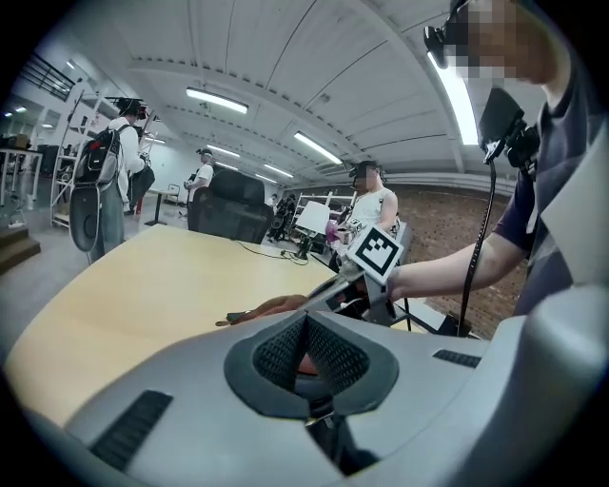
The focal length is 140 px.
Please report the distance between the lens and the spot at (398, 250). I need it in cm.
18.6
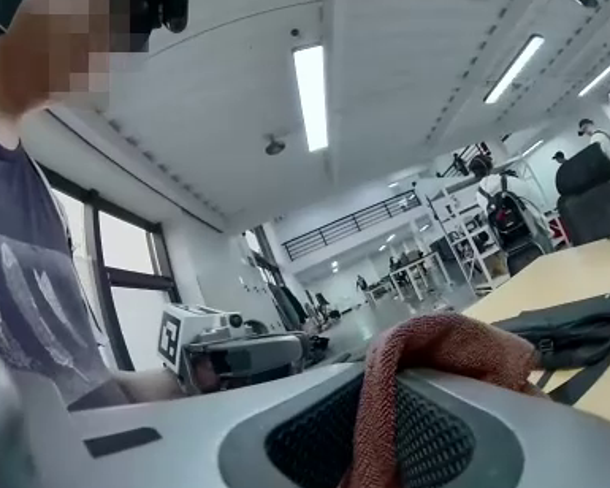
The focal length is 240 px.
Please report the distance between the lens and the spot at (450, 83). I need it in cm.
240.5
